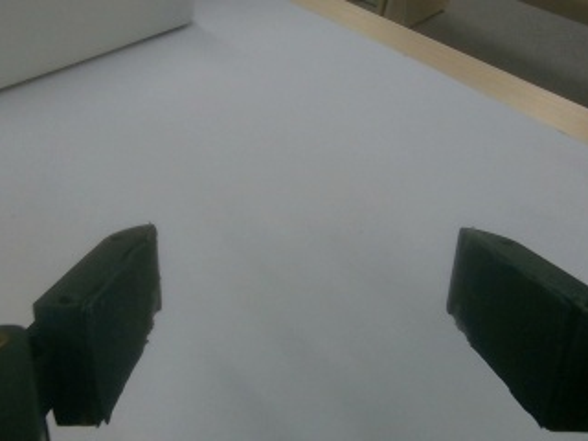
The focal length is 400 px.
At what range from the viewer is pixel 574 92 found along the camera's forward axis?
5.521 ft

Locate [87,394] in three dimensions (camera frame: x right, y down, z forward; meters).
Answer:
(-0.035, 0.029, 0.065)

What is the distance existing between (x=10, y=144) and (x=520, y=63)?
2.066 metres

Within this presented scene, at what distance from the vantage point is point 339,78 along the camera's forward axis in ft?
1.175

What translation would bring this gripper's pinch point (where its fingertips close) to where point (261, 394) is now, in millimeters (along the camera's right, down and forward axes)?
(-16, 74, 72)

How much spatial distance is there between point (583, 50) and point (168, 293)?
238.4 cm

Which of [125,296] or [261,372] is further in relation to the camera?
[261,372]

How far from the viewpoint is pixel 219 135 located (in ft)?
0.964

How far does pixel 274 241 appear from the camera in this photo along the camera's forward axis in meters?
0.239

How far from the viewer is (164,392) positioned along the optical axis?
0.591ft

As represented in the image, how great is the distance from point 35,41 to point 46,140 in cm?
8.9

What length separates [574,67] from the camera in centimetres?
183.0

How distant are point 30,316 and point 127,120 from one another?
0.162 metres

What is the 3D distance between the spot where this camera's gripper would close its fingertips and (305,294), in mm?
112

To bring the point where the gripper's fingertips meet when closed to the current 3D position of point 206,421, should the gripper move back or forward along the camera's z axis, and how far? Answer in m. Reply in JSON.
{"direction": "forward", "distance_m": 0.062}

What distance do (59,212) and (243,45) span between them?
0.783 feet

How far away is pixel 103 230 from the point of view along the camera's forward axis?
23.2 cm

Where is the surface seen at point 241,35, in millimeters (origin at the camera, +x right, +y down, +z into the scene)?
(-52, -183, 392)

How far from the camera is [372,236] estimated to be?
249 mm

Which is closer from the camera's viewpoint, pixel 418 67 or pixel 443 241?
pixel 443 241

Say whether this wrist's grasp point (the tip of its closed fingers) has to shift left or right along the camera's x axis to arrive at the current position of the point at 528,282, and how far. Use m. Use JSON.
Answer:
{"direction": "right", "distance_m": 0.042}

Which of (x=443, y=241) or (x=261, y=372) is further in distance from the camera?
(x=443, y=241)

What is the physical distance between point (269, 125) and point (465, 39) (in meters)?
1.989

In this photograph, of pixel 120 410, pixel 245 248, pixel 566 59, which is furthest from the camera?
pixel 566 59

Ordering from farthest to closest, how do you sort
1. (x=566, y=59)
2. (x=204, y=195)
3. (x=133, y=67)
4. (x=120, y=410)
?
1. (x=566, y=59)
2. (x=133, y=67)
3. (x=204, y=195)
4. (x=120, y=410)

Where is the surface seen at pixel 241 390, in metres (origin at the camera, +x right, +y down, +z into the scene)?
(-0.025, 0.079, 0.184)

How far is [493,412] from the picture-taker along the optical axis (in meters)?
0.190
